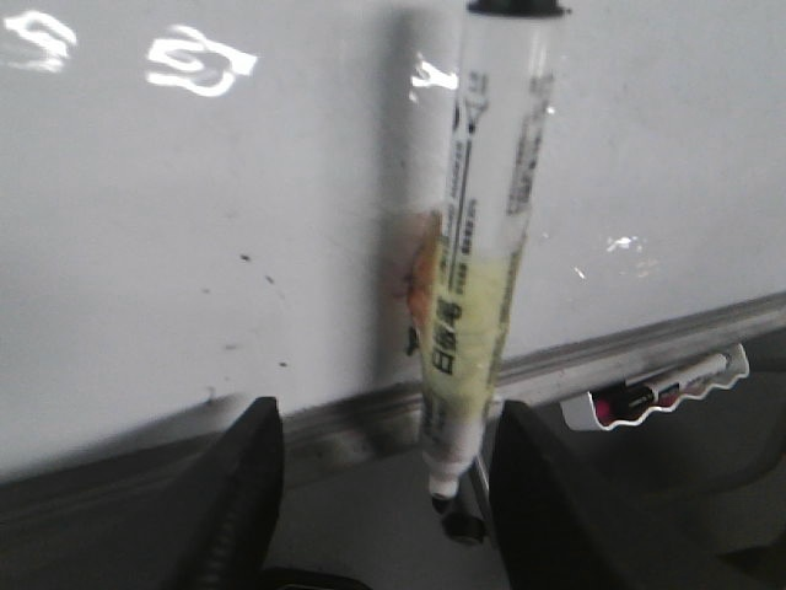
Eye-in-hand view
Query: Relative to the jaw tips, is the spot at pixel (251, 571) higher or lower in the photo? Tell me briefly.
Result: In the photo, the spot at pixel (251, 571) appears lower than the jaw tips.
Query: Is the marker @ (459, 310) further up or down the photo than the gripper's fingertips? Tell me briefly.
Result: The marker @ (459, 310) is further up in the photo.
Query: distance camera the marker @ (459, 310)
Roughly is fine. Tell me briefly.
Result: It's roughly 14 cm from the lens.
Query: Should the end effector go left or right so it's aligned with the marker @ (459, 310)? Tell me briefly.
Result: Pretty sure it's right.
